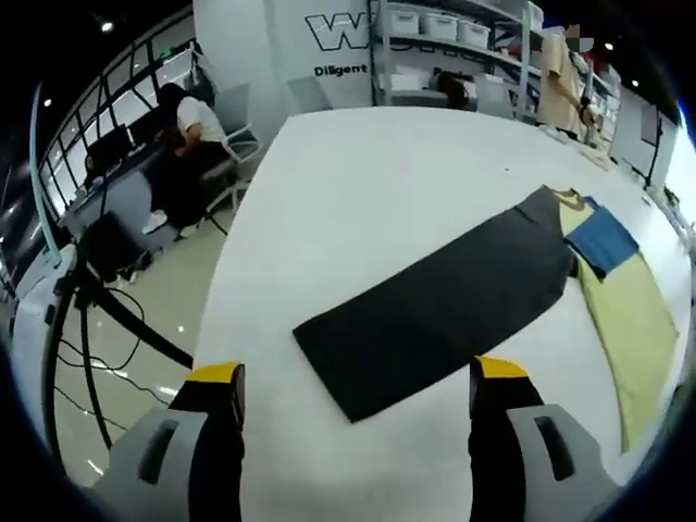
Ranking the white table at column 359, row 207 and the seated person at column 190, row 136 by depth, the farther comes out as the seated person.
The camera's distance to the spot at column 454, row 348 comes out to 157 millimeters.
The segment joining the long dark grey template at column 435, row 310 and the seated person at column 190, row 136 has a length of 1648 millimeters.
